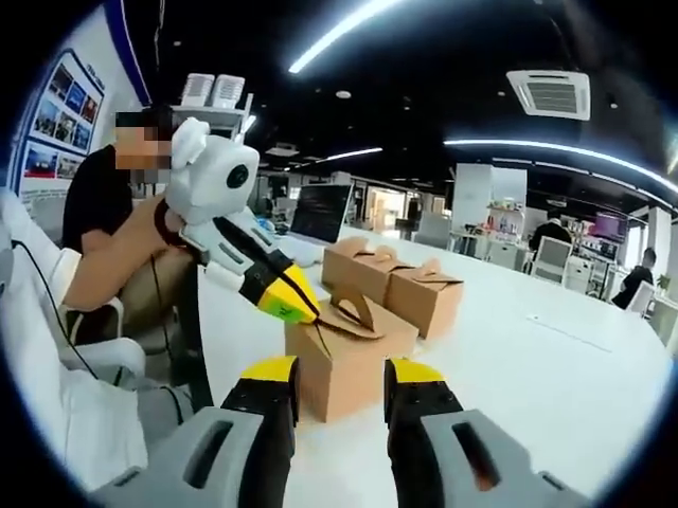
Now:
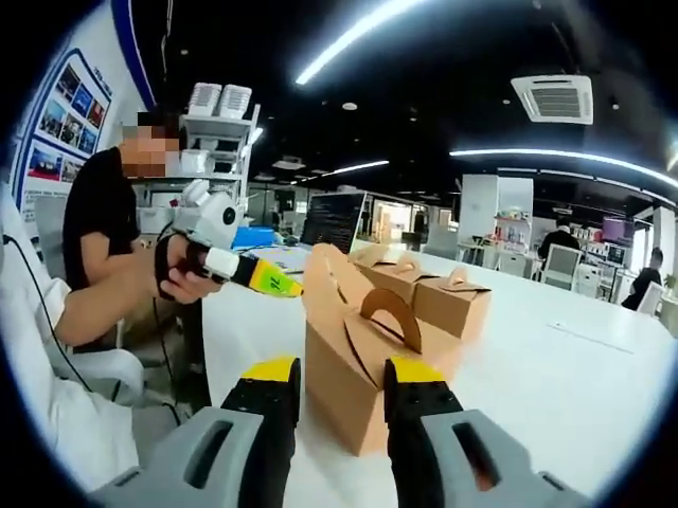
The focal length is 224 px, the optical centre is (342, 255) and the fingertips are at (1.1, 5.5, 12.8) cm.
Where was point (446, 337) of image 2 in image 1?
[402, 324]
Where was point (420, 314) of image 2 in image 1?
[390, 304]
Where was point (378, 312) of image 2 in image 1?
[343, 302]
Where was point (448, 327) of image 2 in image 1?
[415, 317]
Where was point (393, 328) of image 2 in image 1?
[354, 315]
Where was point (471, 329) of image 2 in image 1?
[443, 320]
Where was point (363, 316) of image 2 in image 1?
[332, 304]
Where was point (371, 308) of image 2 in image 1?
[338, 298]
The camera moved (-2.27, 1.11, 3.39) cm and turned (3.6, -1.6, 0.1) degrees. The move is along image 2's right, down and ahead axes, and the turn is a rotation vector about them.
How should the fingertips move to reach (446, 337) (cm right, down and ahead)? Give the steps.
Match in image 1: (402, 324)
Lens distortion: too large to triangulate
Depth ≈ 15.4 cm
Right of the camera ≈ 8.2 cm
Down from the camera ≈ 6.5 cm
From the fingertips = (right, down, depth) − fingertips = (8.2, 6.5, 15.4) − (1.1, 5.5, 12.8) = (7.1, 1.0, 2.6) cm
Would closing now pinch that exact spot? no
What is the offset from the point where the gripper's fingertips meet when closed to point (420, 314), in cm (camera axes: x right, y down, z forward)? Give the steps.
Match in image 1: (390, 304)
Lens distortion: too large to triangulate
Depth ≈ 32.0 cm
Right of the camera ≈ 12.0 cm
Down from the camera ≈ 9.2 cm
From the fingertips = (right, down, depth) − fingertips = (12.0, 9.2, 32.0) − (1.1, 5.5, 12.8) = (10.9, 3.7, 19.2) cm
Would closing now pinch that exact spot? no
